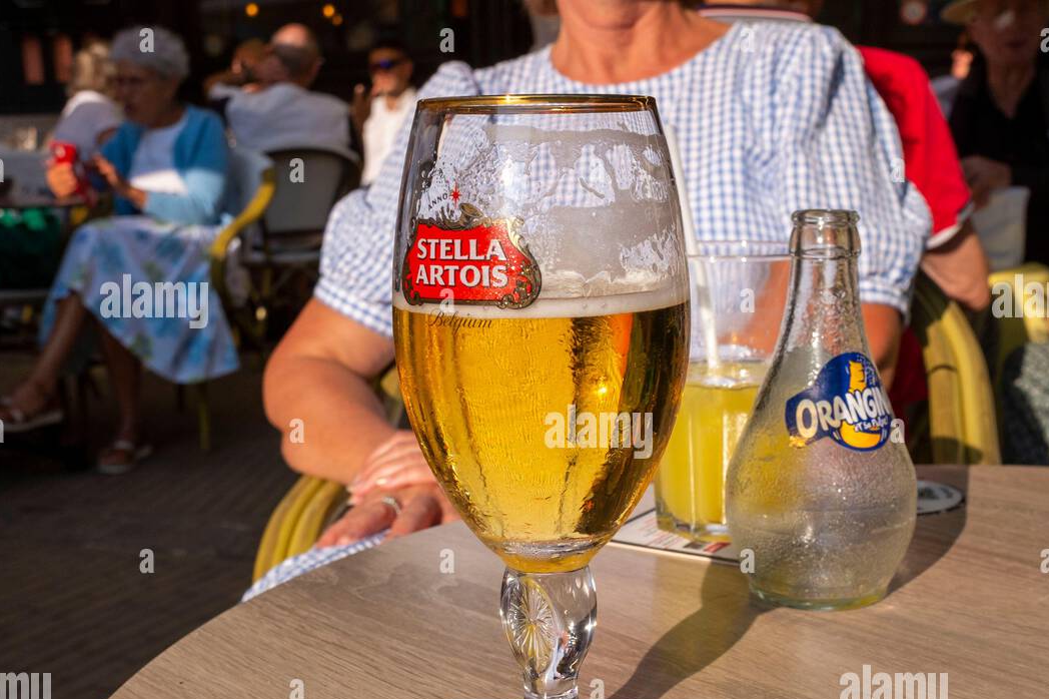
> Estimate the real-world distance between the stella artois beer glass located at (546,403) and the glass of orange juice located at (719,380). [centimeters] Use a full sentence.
The distance separating the stella artois beer glass located at (546,403) and the glass of orange juice located at (719,380) is roughly 28.2 centimeters.
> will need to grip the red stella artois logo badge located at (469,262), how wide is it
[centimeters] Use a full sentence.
The red stella artois logo badge located at (469,262) is approximately 3.9 centimeters in width.
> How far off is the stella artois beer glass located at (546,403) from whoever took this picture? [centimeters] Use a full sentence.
The stella artois beer glass located at (546,403) has a depth from the camera of 55.4 centimeters.
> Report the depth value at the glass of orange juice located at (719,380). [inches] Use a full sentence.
The camera sees the glass of orange juice located at (719,380) at a depth of 32.5 inches.
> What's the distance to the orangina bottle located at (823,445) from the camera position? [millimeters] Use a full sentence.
The distance from the camera to the orangina bottle located at (823,445) is 691 millimeters.
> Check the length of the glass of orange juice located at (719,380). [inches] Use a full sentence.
Physically, the glass of orange juice located at (719,380) is about 5.1 inches in length.
